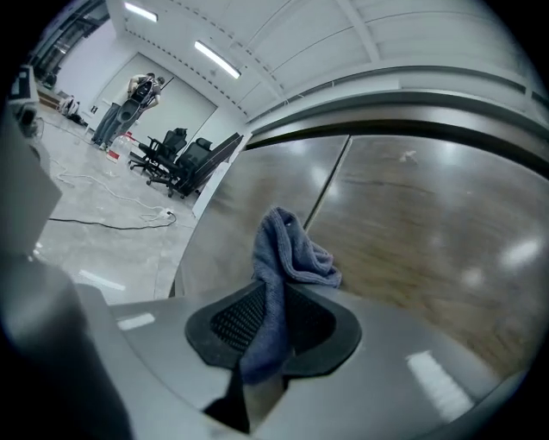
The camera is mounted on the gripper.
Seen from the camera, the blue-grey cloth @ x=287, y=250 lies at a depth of 101mm.
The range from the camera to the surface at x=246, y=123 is 3115mm.
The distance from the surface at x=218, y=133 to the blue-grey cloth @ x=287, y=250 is 3862mm.
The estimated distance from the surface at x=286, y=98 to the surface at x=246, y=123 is 1719mm.
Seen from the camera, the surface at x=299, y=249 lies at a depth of 102mm.
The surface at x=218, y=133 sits 2848mm from the camera.
